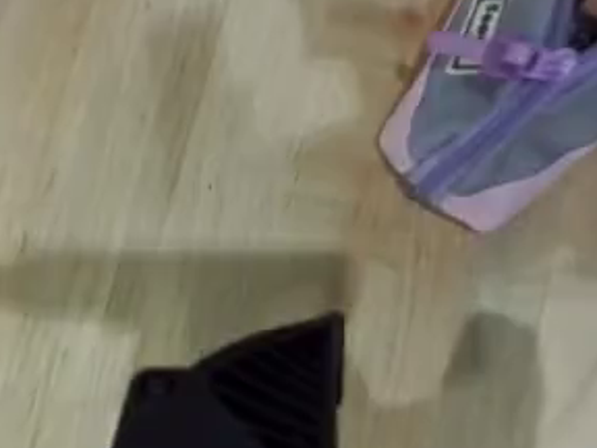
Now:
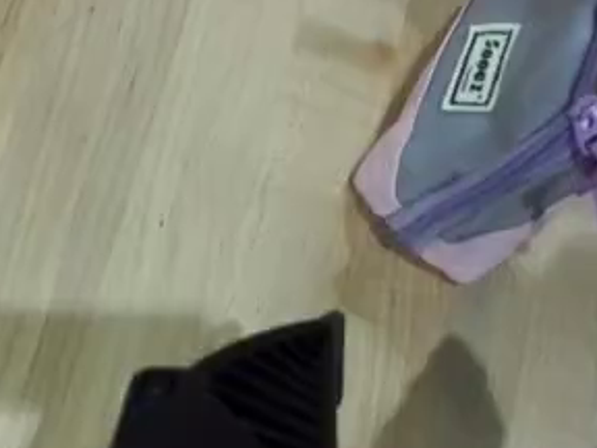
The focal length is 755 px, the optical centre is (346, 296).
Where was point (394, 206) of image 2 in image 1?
[408, 164]
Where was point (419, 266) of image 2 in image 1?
[442, 216]
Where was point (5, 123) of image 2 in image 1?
[80, 109]
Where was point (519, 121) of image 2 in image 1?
[508, 81]
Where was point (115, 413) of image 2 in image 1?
[174, 347]
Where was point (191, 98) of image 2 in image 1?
[233, 76]
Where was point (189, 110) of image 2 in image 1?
[232, 87]
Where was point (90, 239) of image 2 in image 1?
[150, 203]
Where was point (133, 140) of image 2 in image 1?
[184, 116]
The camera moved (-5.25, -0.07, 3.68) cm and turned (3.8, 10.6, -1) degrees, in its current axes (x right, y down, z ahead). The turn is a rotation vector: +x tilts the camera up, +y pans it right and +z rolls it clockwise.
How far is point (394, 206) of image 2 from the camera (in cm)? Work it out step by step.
Same point in image 1: (408, 164)
Lens distortion: small
Corrected for the turn = (408, 164) rotated by (-3.8, -10.6, 1) degrees = (270, 215)
Parallax in x = 270 - 394 = -124 px
Pixels from centre = 270 - 346 = -76 px
Depth = (focal length × move right - pixels from centre × move ahead) / parallax = (755 × (-5.25) - (-76) × 3.68) / (-124) = (-3963.75 - (-279.68)) / (-124) = -3684.07 / (-124) = 29.7 cm
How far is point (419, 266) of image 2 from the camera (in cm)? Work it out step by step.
Same point in image 1: (442, 216)
Lens distortion: small
Corrected for the turn = (442, 216) rotated by (-3.8, -10.6, 1) degrees = (303, 267)
Parallax in x = 303 - 419 = -116 px
Pixels from centre = 303 - 346 = -43 px
Depth = (focal length × move right - pixels from centre × move ahead) / parallax = (755 × (-5.25) - (-43) × 3.68) / (-116) = (-3963.75 - (-158.24)) / (-116) = -3805.51 / (-116) = 32.8 cm
